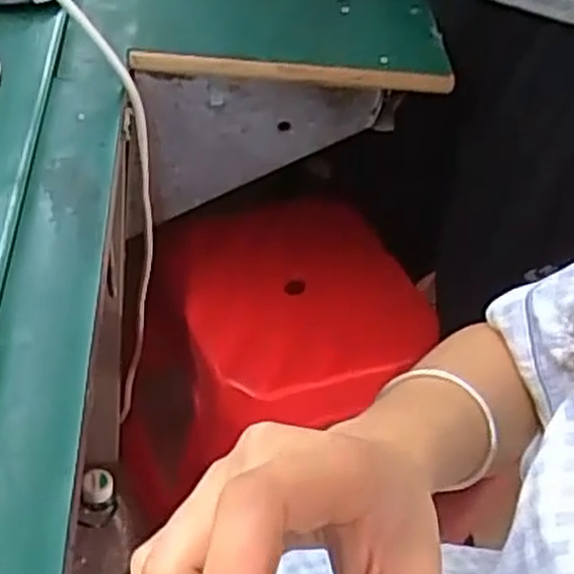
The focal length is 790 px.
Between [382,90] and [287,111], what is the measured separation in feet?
0.246

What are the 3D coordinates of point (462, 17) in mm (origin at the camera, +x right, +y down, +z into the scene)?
(136, -215, 686)

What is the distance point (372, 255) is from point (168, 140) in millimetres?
332

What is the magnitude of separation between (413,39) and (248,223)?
0.297 meters

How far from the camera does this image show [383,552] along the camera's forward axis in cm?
23.3

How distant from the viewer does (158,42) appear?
2.068 ft

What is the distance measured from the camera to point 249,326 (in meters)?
0.840

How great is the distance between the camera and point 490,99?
0.663m

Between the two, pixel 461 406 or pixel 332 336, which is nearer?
pixel 461 406

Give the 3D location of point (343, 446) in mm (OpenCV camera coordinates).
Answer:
(15, 44, 221)

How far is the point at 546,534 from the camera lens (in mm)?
300

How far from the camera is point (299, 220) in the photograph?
92.4 centimetres

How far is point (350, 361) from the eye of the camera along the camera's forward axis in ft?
2.731

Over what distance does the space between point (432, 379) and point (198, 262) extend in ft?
1.722

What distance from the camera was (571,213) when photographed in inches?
26.66

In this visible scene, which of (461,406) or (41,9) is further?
(41,9)

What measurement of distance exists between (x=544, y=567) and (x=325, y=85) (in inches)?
17.40

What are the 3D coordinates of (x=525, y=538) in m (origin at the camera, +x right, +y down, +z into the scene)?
(0.090, 0.097, 0.316)

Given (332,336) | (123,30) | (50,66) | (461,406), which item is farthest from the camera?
(332,336)

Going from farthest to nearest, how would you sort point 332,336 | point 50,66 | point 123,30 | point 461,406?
point 332,336
point 123,30
point 50,66
point 461,406

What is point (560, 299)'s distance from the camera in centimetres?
40.4

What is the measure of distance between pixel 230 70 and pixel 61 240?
0.239m
